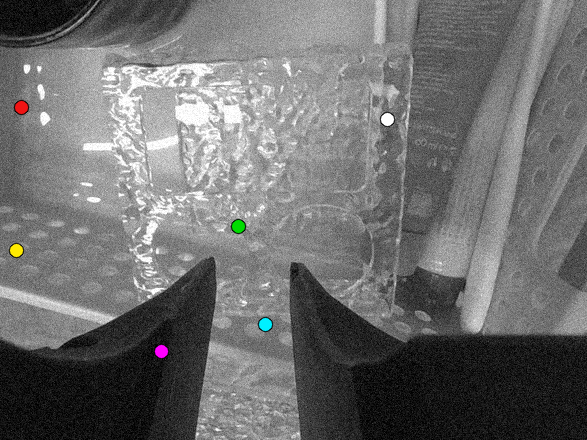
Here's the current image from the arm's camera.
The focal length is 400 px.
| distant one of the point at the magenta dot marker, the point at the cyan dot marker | the point at the cyan dot marker |
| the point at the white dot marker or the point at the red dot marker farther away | the point at the red dot marker |
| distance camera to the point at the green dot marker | 0.143 m |
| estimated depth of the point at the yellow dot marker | 0.178 m |
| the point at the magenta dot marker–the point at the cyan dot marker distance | 0.109 m |
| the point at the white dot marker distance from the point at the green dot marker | 0.062 m |
